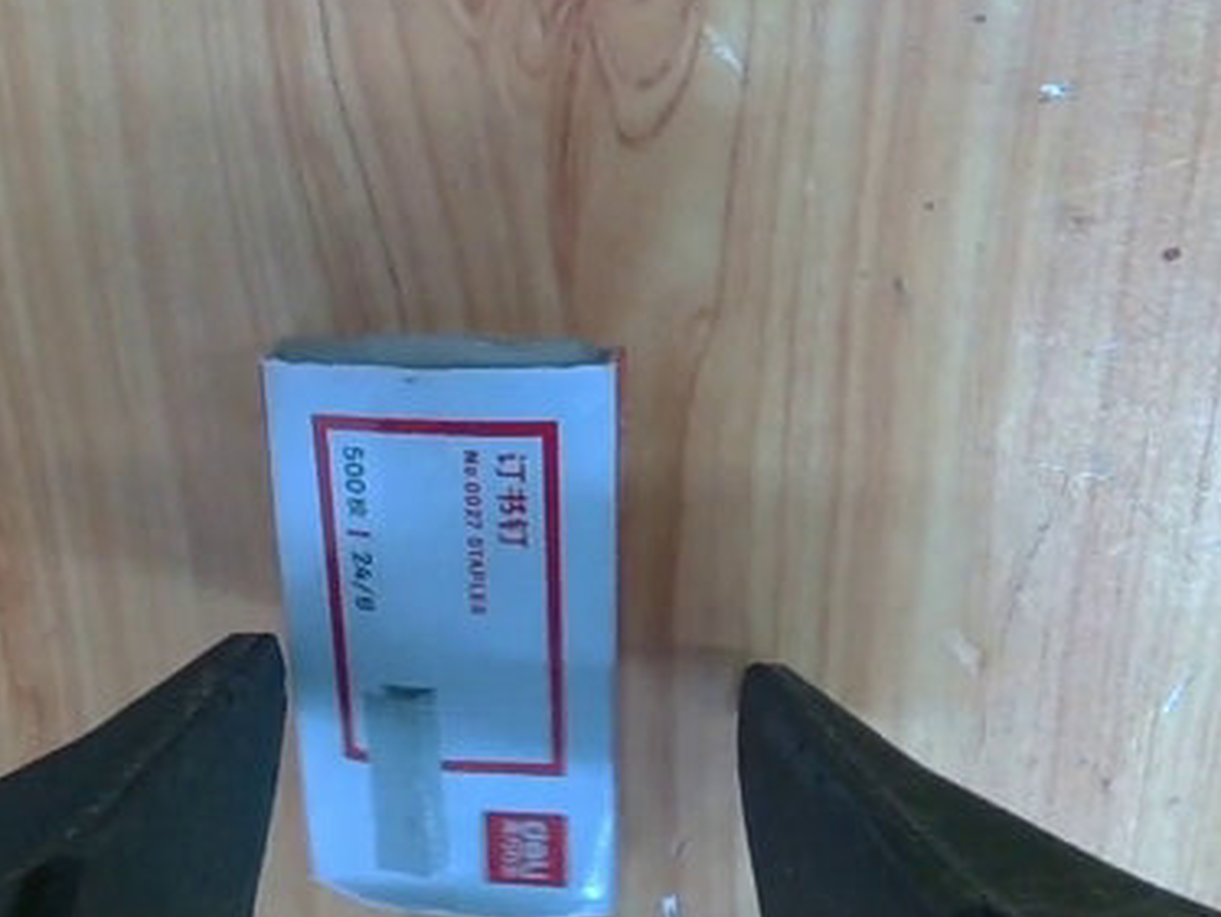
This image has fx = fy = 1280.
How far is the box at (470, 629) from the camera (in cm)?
14.5
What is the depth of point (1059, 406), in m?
0.14
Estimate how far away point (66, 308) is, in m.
0.15
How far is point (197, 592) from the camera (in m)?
0.16
